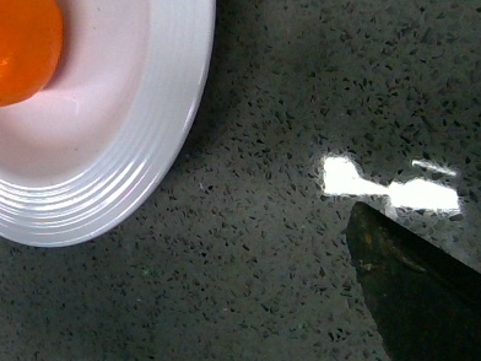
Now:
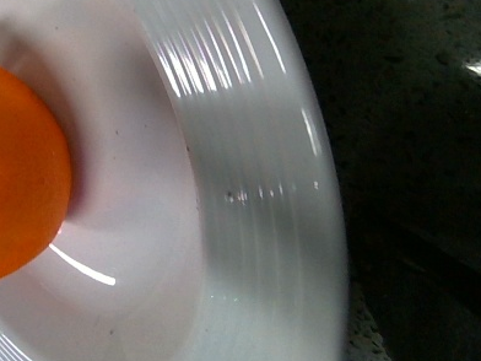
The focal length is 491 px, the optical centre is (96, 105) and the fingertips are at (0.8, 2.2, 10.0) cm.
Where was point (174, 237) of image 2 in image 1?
[128, 68]
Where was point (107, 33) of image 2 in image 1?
out of view
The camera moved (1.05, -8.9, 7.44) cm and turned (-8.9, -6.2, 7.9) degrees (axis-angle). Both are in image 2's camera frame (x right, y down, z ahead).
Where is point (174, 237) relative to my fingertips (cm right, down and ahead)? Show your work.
Same point in image 1: (128, 68)
Lens distortion: small
Corrected for the turn = (128, 68) rotated by (8.9, 6.2, -7.9) degrees = (172, -19)
Parallax in y = -19 - 237 = -256 px
Pixels from centre = -19 - 105 = -124 px
Depth = (focal length * move down - pixels from centre * move ahead) / parallax = (491 * (-8.9) - (-124) * 7.44) / (-256) = (-4369.9 - (-922.56)) / (-256) = -3447.34 / (-256) = 13.5 cm
Right of the camera = (x - centre x) * depth / focal length = (174 - 96) * 13.5 / 491 = 2.1 cm
Down from the camera = (y - centre y) * depth / focal length = (237 - 105) * 13.5 / 491 = 3.6 cm
From the fingertips = (right, down, depth) - fingertips = (2.1, 3.6, 13.5) - (0.8, 2.2, 10.0) = (1.3, 1.4, 3.5) cm
Would the fingertips close on that exact spot? no
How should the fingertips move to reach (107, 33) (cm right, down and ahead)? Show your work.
Same point in image 1: out of view, so can't triangulate
Depth by eye: about 13.3 cm
Right of the camera = (x - centre x) * depth / focal length = (107 - 96) * 13.3 / 491 = 0.3 cm
Down from the camera = (y - centre y) * depth / focal length = (33 - 105) * 13.3 / 491 = -2.0 cm
From the fingertips = (right, down, depth) - fingertips = (0.3, -2.0, 13.3) - (0.8, 2.2, 10.0) = (-0.5, -4.2, 3.3) cm
Would the fingertips close on that exact spot? no
